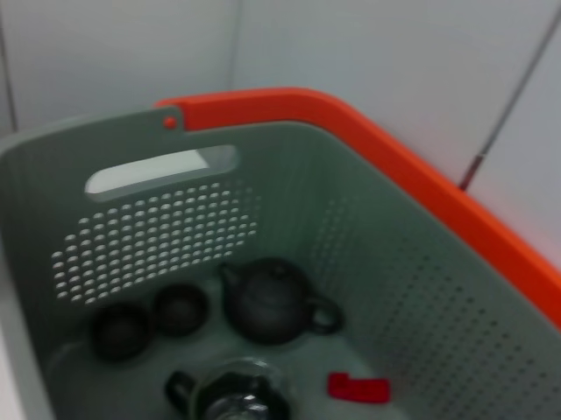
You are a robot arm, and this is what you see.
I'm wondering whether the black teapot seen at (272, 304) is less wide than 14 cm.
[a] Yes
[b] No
a
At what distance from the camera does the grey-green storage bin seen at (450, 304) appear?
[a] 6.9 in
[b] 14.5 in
b
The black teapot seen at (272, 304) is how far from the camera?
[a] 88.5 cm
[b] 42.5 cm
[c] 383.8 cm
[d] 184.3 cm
b
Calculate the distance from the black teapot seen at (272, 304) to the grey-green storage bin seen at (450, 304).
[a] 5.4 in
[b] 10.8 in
a
